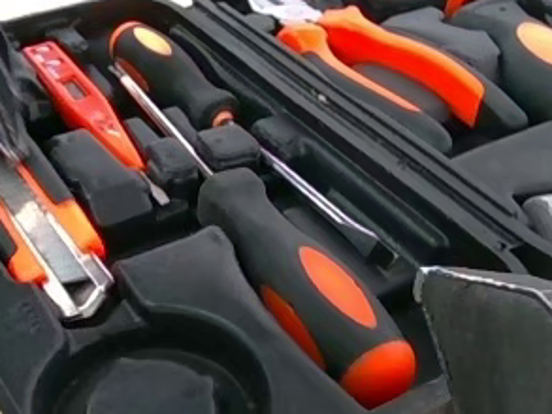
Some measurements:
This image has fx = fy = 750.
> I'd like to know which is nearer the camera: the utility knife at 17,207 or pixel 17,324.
Pixel 17,324.
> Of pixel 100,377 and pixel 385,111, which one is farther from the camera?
Pixel 385,111.
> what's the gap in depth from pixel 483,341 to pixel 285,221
Around 13.9 cm.
